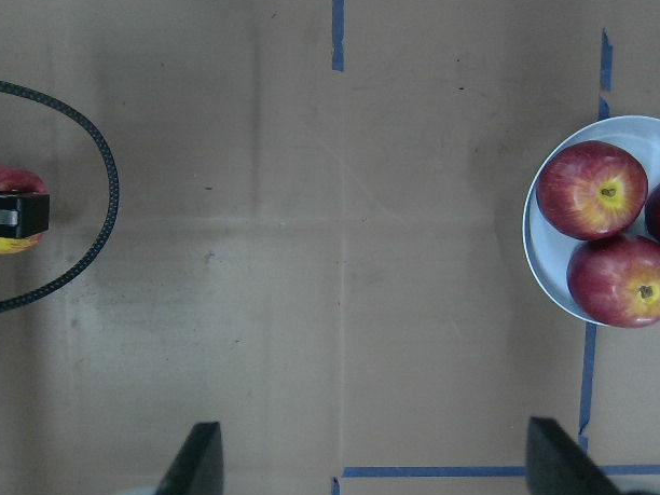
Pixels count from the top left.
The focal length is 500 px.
- How far do you reckon the spot at (328, 40) is from the spot at (96, 338)? Answer in cm. Reply in plain English.
- The real-world distance between the spot at (328, 40) and the spot at (96, 338) is approximately 33.5 centimetres.
- What distance separates the spot at (96, 338) from the camera? Answer in cm. Reply in plain English.
- The spot at (96, 338) appears at a camera distance of 45.6 centimetres.
- Using depth, how far is the spot at (508, 137) from the spot at (505, 35)? Answer in cm. Reply in plain English.
- From the spot at (508, 137) to the spot at (505, 35) it is 8.7 centimetres.
- I'd like the distance from the camera to the spot at (119, 313). Answer in cm. Reply in plain English.
- The spot at (119, 313) appears at a camera distance of 45.4 centimetres.
- Depth estimate for the spot at (465, 62), please. Answer in cm. Reply in plain English.
- Looking through the camera, the spot at (465, 62) is about 43.2 centimetres away.
- Is the spot at (508, 137) more distant from the camera than 70 centimetres? (Y/N)
- N
